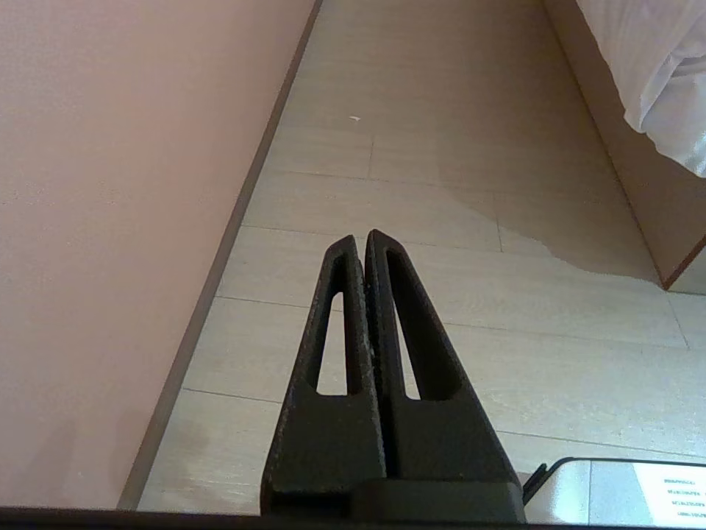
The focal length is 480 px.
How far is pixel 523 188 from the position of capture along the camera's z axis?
3.885 feet

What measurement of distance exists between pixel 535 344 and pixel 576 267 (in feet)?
0.756

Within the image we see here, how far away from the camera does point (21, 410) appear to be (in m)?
0.419

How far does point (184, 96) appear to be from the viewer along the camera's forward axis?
72.3 cm

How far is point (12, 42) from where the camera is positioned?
370mm

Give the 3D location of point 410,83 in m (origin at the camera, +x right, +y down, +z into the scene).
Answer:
(0.171, -0.549, 1.482)

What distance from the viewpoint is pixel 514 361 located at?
876mm

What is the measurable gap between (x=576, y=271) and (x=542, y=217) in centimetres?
16.2

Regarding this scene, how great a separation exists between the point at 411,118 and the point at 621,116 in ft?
1.683

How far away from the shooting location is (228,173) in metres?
0.958

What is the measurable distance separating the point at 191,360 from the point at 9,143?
534mm

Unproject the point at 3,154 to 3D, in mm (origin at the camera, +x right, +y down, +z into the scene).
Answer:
(-284, -90, 370)

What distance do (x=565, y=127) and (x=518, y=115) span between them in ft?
0.418

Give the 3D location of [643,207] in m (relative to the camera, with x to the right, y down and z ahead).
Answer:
(0.628, -0.125, 1.089)

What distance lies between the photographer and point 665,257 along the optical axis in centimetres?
99.9

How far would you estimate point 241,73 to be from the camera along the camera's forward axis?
3.218 feet

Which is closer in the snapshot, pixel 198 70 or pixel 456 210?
pixel 198 70

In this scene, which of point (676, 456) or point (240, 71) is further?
point (240, 71)

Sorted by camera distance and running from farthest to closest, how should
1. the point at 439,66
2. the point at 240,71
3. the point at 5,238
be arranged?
the point at 439,66 → the point at 240,71 → the point at 5,238

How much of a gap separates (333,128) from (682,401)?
3.213ft

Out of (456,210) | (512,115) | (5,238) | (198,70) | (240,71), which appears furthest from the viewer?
(512,115)

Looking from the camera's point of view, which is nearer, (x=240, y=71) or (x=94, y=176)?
(x=94, y=176)

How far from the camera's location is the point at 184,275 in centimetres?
79.0
